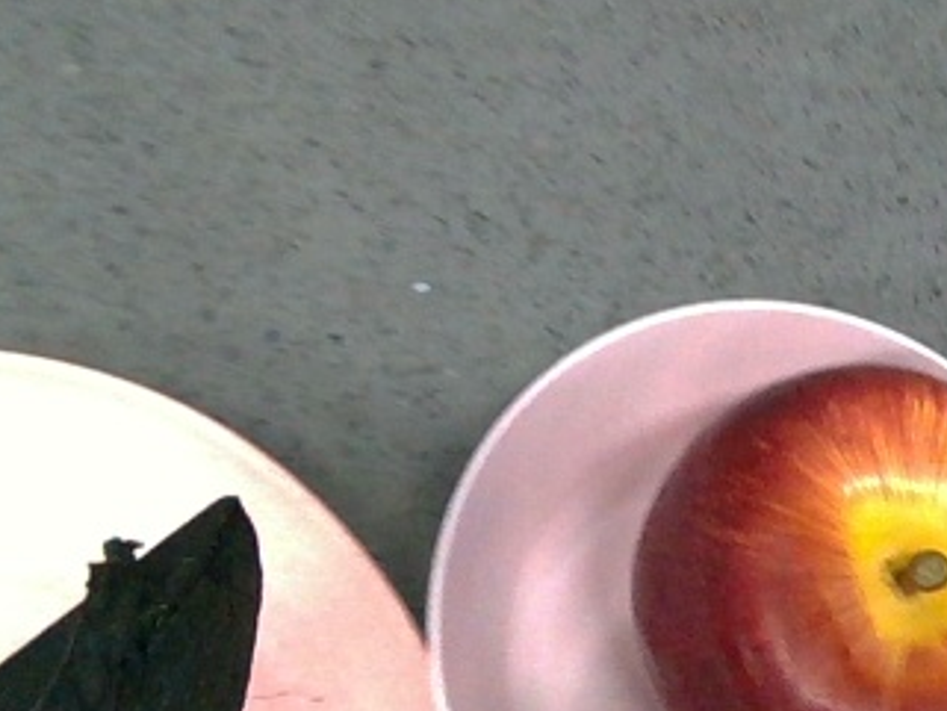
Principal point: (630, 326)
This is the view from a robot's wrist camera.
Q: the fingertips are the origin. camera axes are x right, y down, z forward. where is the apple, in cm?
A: (2.7, 2.4, 7.7)
